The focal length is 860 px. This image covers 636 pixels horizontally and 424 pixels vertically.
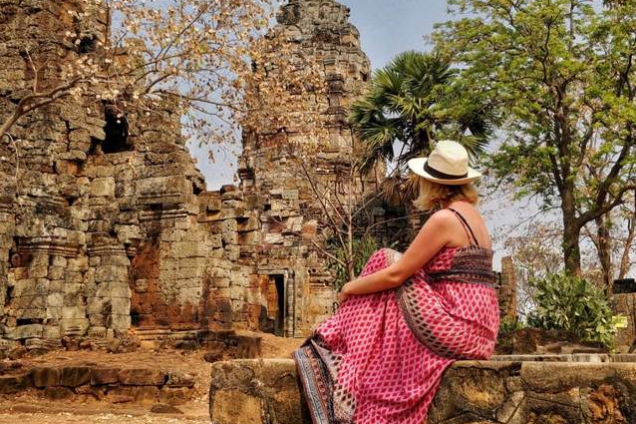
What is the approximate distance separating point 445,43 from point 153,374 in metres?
13.2

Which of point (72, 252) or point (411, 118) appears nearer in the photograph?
point (72, 252)

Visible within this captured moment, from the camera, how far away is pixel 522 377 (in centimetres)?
356

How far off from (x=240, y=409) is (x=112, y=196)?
45.3ft

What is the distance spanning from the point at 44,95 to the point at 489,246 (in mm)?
7843

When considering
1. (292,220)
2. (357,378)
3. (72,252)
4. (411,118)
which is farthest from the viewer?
(292,220)

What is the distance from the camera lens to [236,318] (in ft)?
56.4

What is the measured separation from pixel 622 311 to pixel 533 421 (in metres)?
23.0

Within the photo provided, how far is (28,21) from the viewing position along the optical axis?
56.2ft

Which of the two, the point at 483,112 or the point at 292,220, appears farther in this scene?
the point at 292,220

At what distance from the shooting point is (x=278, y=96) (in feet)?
47.2

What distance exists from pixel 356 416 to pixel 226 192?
48.4 feet

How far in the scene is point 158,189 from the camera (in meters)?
17.3

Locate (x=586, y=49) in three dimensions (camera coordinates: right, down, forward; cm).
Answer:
(662, -400, 2079)

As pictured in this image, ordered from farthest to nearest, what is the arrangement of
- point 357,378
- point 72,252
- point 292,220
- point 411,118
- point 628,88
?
point 292,220
point 411,118
point 628,88
point 72,252
point 357,378

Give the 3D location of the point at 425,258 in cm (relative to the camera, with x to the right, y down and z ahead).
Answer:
(47, 21, 378)

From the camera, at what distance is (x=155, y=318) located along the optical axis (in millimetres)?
17125

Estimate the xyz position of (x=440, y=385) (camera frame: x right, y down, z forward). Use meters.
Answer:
(0.52, 0.74, 3.70)

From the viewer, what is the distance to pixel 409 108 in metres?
25.3

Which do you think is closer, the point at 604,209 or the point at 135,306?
the point at 135,306

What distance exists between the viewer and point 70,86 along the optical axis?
35.9ft

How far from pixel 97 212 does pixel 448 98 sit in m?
10.2

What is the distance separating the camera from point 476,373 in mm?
3646
